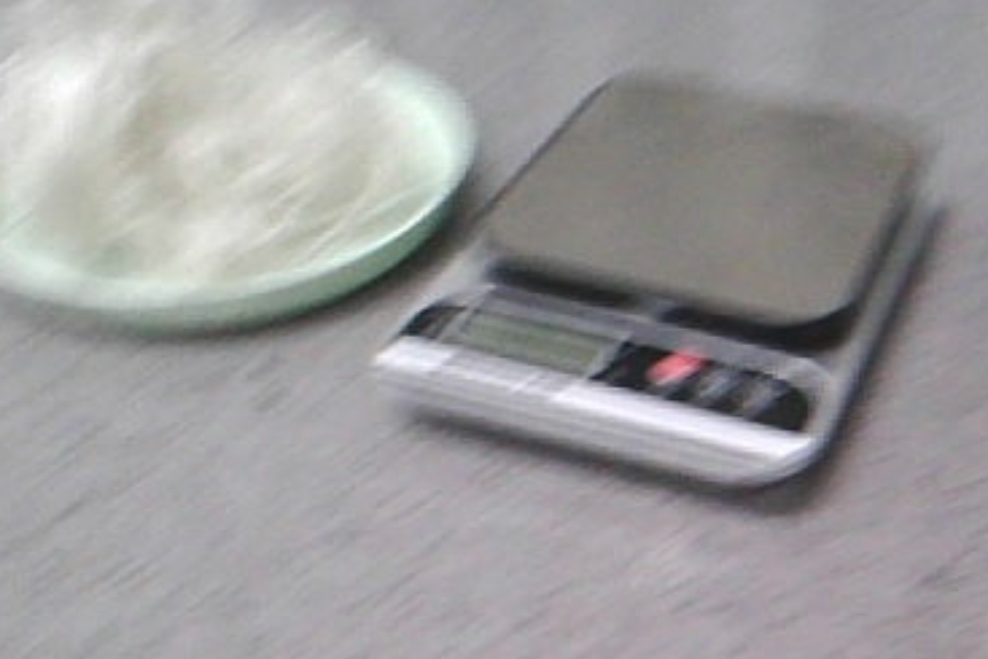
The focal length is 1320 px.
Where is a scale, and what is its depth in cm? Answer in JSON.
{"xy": [674, 294], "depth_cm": 43.1}
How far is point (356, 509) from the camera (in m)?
0.402
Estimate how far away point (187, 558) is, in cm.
38.5
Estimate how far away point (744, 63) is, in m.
0.643
